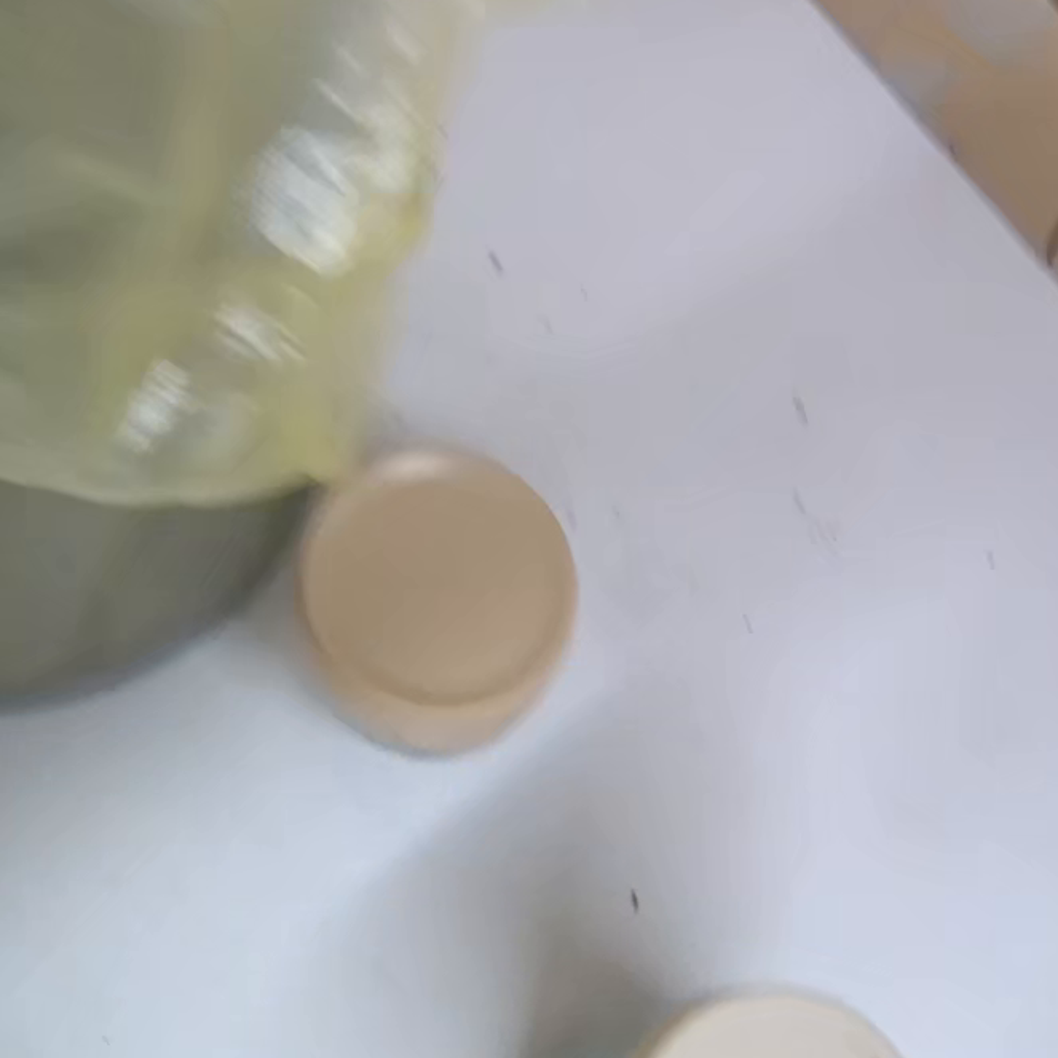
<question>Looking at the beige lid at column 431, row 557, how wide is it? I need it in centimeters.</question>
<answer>about 7.9 centimeters</answer>
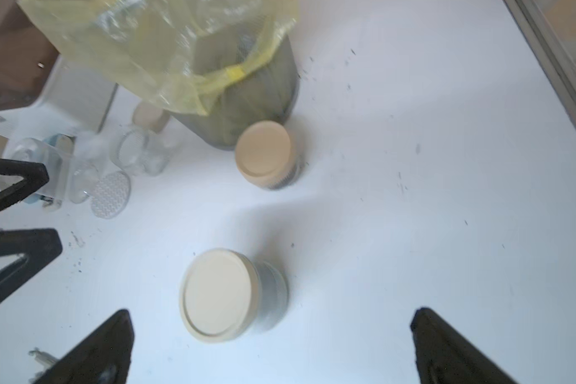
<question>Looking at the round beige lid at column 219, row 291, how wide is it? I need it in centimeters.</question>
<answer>about 8.3 centimeters</answer>
